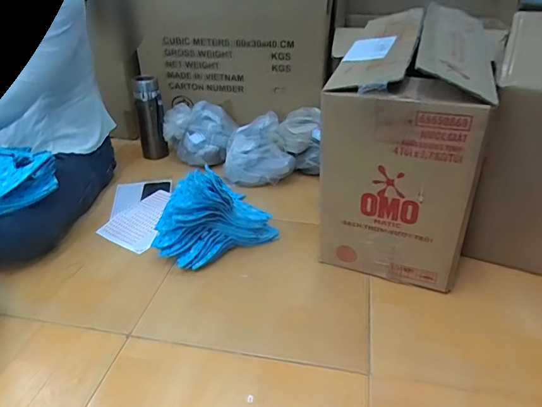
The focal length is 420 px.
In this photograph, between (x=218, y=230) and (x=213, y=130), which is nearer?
(x=218, y=230)

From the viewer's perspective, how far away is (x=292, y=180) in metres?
1.162

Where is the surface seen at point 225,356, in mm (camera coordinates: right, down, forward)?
(-73, 245, 669)

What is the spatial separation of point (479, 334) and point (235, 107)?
0.978m

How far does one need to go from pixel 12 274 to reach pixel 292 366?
592mm

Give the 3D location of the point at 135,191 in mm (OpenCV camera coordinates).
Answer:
(-366, -32, 1128)

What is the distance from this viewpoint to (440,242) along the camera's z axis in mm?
727

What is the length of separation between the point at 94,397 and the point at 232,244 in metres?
0.391

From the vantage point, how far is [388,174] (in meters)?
0.696

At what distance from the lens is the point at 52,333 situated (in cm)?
71.2

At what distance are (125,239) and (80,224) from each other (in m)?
0.152

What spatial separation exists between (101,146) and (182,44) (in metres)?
0.429

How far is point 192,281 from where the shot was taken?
82.1 cm

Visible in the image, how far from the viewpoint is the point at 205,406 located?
0.603 m

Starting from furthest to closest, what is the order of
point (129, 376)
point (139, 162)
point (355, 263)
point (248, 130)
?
point (139, 162)
point (248, 130)
point (355, 263)
point (129, 376)

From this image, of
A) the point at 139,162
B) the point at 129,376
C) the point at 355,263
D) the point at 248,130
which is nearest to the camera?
the point at 129,376

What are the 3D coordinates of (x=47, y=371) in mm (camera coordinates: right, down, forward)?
(-347, 261, 649)

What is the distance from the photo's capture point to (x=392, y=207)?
72.5 centimetres

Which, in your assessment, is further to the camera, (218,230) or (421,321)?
(218,230)

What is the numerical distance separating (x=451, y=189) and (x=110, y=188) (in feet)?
2.933

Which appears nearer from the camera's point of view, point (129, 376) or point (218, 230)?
point (129, 376)

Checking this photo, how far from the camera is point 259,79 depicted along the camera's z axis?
4.347ft

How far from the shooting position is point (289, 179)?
116.1 cm
